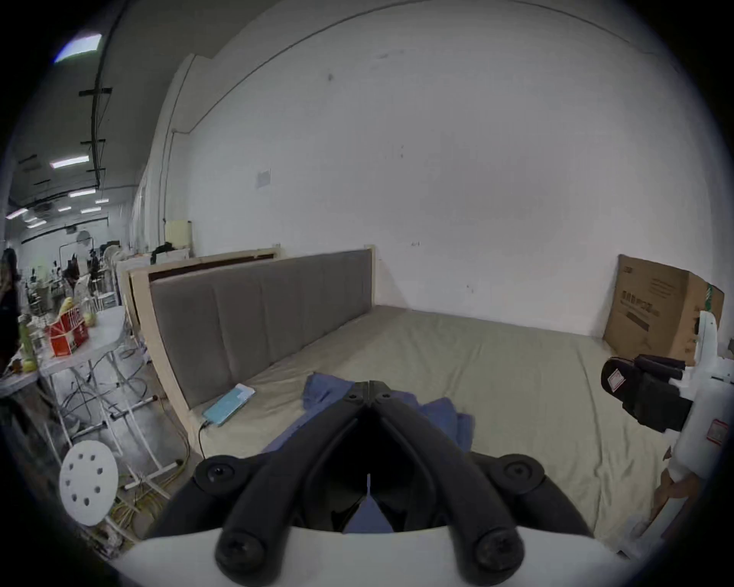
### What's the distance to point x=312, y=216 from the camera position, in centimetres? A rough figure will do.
It's about 149 cm away.

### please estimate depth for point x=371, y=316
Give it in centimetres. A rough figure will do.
Depth: 116 cm.

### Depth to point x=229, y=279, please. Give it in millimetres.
I'd estimate 522 mm.

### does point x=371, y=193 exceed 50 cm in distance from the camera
yep

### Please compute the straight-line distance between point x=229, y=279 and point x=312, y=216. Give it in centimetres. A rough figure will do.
About 110 cm.

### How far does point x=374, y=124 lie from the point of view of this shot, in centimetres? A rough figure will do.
Roughly 112 cm.

